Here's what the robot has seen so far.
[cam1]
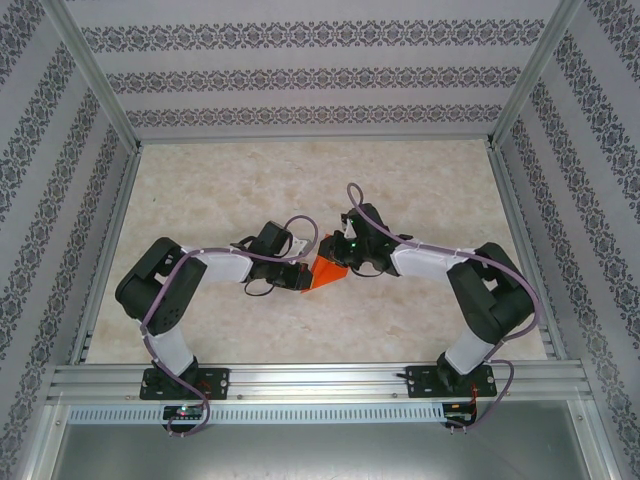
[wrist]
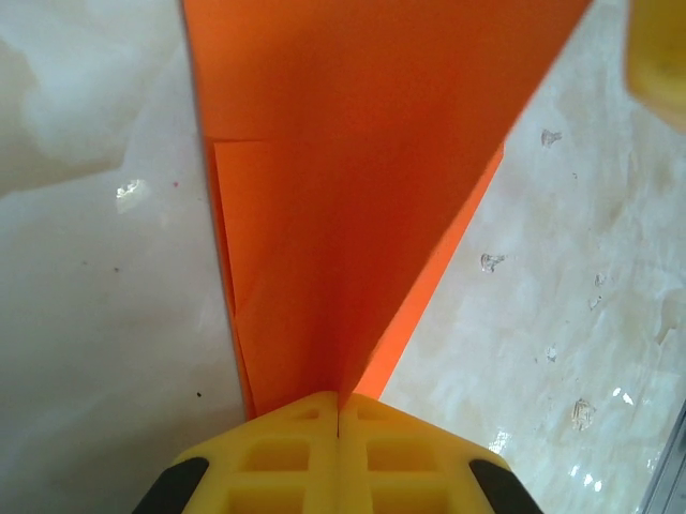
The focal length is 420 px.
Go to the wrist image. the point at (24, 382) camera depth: 62 millimetres
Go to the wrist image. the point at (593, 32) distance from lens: 161 millimetres
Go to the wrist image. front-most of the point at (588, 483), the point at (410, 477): the point at (410, 477)
